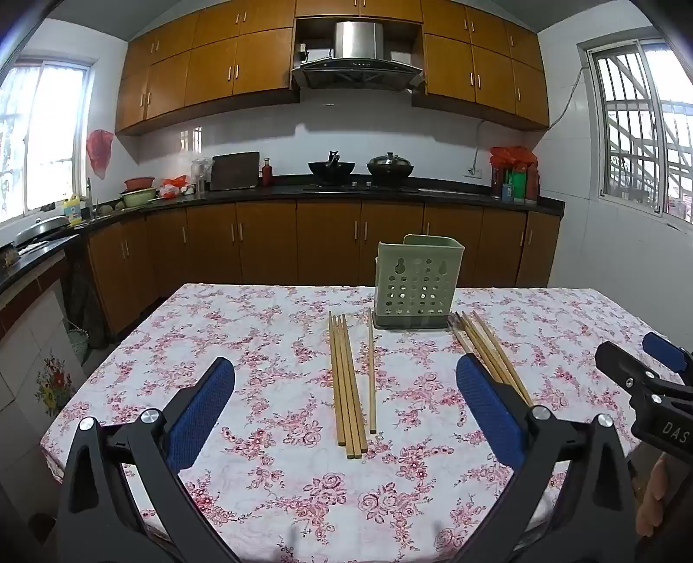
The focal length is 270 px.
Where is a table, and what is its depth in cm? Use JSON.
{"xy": [260, 476], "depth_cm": 18.5}
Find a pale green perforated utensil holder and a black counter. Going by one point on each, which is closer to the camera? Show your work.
Pale green perforated utensil holder: pixel (416, 286), depth ≈ 40.3 cm
Black counter: pixel (346, 192), depth ≈ 148.5 cm
Compare the depths: 40.3 < 148.5
Closer: pale green perforated utensil holder
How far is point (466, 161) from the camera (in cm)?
190.1
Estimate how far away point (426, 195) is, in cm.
148.9
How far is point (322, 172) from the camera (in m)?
1.61
